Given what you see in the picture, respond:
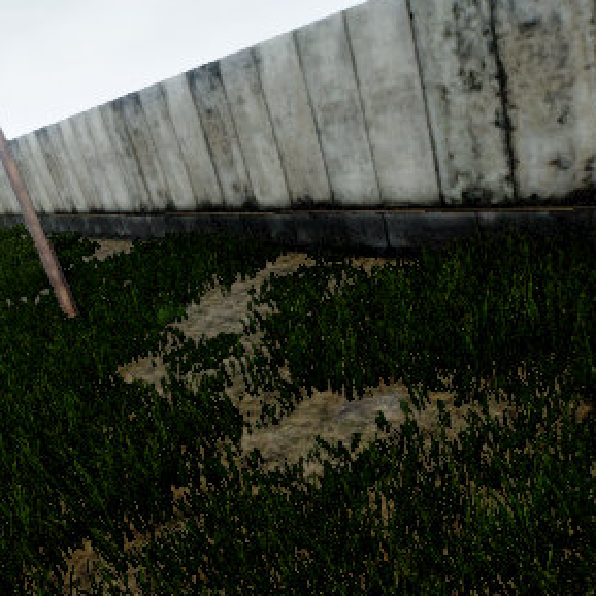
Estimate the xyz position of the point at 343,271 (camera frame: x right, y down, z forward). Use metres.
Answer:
(0.73, -0.41, 11.22)

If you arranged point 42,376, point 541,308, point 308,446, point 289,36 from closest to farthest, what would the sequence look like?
point 308,446 < point 541,308 < point 42,376 < point 289,36

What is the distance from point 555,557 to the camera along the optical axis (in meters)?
3.93

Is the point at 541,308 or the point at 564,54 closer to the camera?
the point at 541,308

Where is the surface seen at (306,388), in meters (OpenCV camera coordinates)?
(0.07, 1.00, 7.06)

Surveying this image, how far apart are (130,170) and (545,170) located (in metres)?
12.1

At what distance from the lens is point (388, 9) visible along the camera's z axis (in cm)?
937

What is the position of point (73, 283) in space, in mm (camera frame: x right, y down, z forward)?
(-5531, -316, 15922)

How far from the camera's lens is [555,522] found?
13.4 feet

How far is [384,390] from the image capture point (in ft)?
22.4

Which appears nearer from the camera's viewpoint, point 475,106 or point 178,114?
point 475,106

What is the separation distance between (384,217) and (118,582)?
24.6ft

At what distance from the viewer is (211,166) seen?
14485 mm

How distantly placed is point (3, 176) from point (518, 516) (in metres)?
28.3

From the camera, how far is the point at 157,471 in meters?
5.83

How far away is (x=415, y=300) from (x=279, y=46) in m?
5.39

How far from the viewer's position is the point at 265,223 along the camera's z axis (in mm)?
13666

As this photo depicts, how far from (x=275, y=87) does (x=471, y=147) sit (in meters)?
4.14

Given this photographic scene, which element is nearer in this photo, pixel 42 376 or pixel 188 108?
pixel 42 376

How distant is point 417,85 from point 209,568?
7.28 meters

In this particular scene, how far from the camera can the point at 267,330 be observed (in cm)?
876

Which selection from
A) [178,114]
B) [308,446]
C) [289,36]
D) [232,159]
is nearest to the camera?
[308,446]

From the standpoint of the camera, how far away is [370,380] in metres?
6.86
